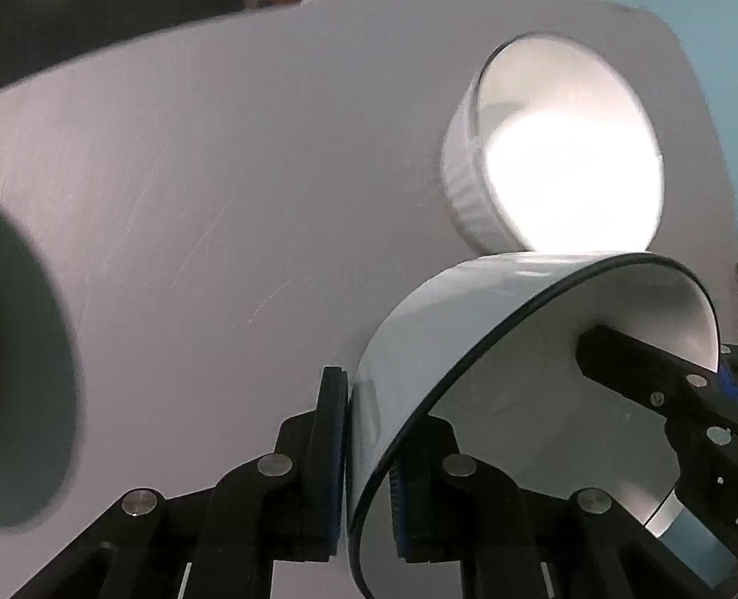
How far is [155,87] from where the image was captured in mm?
161

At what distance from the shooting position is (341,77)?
18.4 centimetres

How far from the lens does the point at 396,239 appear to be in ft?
0.633

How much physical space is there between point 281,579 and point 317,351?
0.387 feet

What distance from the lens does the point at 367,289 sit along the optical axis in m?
0.190

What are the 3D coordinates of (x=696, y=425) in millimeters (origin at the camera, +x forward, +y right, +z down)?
(89, 85, 35)

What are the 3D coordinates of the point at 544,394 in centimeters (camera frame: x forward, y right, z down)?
(14.3, 6.1, 3.4)

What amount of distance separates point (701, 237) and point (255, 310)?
12.11 inches

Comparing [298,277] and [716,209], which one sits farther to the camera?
[716,209]

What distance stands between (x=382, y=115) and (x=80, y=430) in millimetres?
198

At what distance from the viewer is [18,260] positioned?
14.6cm

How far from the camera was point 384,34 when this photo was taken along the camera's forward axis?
189 mm

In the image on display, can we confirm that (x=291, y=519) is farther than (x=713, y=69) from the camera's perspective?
No

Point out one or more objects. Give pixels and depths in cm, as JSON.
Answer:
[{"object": "grey worktop", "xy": [222, 185], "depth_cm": 17.2}, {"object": "ribbed bowl", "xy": [573, 163], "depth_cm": 19.7}]

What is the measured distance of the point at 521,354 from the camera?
139 mm

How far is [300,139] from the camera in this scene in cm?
18.0

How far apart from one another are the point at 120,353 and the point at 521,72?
0.211 meters

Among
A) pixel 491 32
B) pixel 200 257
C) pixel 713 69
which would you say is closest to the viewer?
pixel 200 257
